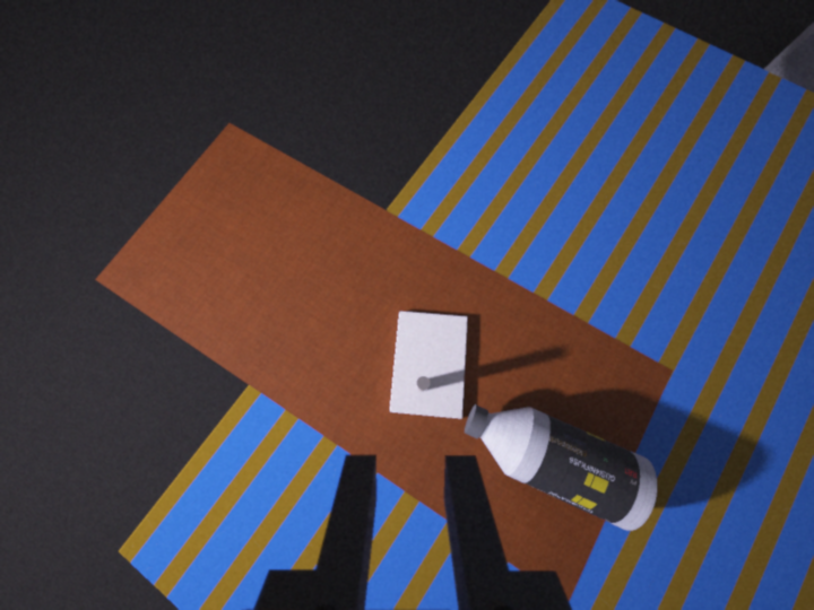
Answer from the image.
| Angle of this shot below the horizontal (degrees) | 76 |
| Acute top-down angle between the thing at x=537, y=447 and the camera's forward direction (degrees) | 62 |
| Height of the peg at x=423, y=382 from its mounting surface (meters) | 0.066 |
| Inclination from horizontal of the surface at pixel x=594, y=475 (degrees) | 1 |
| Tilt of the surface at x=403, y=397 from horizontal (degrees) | 0 |
